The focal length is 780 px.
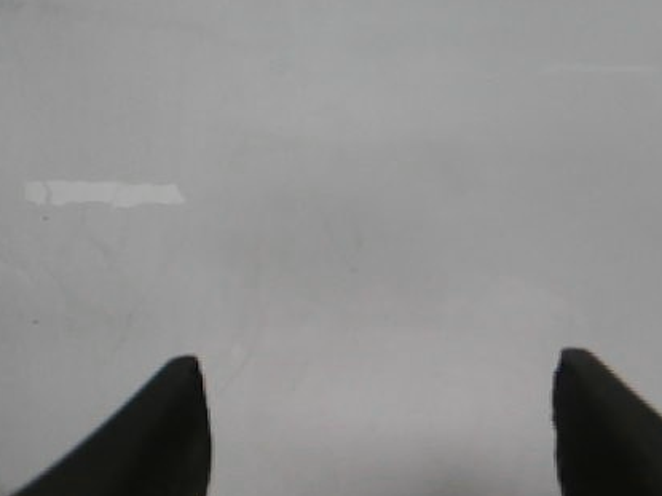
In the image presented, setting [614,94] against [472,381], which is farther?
[472,381]

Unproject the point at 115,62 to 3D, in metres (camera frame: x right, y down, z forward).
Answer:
(-0.070, -0.061, 0.258)

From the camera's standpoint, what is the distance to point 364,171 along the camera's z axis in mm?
240

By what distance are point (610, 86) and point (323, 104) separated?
0.085 meters

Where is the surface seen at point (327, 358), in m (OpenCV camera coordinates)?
(-0.001, 0.036, 0.257)

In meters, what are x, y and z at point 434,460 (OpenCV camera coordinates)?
(0.033, 0.067, 0.253)

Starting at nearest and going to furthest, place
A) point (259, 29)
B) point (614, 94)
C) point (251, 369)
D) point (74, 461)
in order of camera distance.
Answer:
point (74, 461), point (614, 94), point (259, 29), point (251, 369)

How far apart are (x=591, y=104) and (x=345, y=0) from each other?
78 mm

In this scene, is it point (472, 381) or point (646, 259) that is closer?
point (646, 259)

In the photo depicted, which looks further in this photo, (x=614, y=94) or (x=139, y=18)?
(x=139, y=18)

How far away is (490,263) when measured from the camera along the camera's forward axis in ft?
0.767

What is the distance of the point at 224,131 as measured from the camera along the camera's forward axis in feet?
0.824

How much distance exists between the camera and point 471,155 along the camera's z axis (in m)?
0.228

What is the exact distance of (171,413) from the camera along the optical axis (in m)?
0.102

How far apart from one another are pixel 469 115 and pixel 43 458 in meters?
0.200

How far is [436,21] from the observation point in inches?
8.77

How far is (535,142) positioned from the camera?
0.222m

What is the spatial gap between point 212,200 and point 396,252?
63mm

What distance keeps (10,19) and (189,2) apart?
6.6 cm

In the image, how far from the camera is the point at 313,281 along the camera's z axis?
253mm

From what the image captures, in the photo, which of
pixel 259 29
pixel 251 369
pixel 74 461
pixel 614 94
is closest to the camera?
pixel 74 461

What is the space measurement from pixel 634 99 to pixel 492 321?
0.253 ft

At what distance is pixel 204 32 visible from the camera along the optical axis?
0.806 ft
